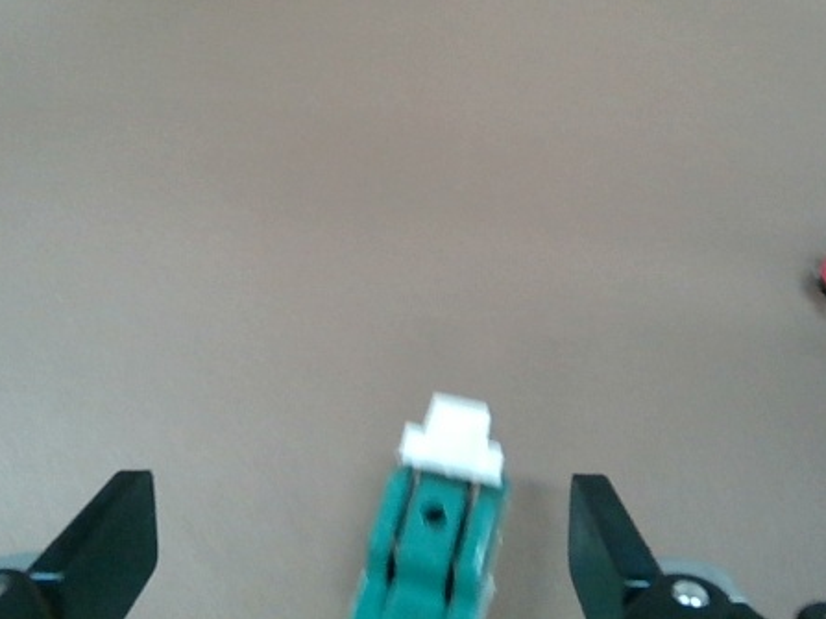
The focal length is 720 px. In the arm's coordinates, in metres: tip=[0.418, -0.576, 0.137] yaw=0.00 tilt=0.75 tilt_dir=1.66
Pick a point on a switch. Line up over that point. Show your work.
Switch: pixel (433, 557)
Going straight down, the gripper lands at: (406, 609)
Gap right in the image ≈ 0.010 m
Gap up in the image ≈ 0.014 m
Image right, in the arm's axes = (cos(yaw), sin(yaw)) = (cos(0.00), sin(0.00)) = (1.000, 0.000)
Image up, in the arm's axes = (-sin(yaw), cos(yaw)) = (0.000, 1.000)
Move = gap right × image right + gap up × image up = 0.010 × (1.000, 0.000) + 0.014 × (0.000, 1.000) = (0.010, 0.014) m
New position = tip + move = (0.418, -0.576) + (0.010, 0.014) = (0.428, -0.562) m
Length of the move = √(0.010² + 0.014²) = 0.017 m
Lined up to begin with (within 0.02 m)? 0.017 < 0.02, so yes
